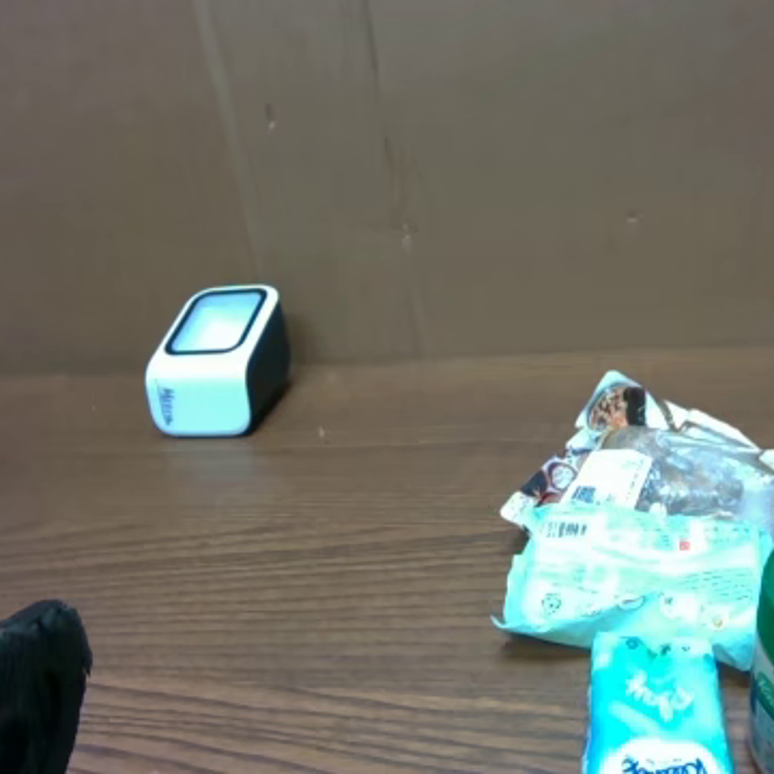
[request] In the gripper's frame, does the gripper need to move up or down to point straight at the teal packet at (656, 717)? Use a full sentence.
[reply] In the tool frame, the vertical direction toward the teal packet at (656, 717) is down.
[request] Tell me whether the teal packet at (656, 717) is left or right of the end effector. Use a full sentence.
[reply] In this image, the teal packet at (656, 717) sits on the gripper's right.
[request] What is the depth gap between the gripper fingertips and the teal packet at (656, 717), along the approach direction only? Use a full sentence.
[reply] Along the tool axis, the teal packet at (656, 717) sits beyond the tool tip by 11.0 cm.
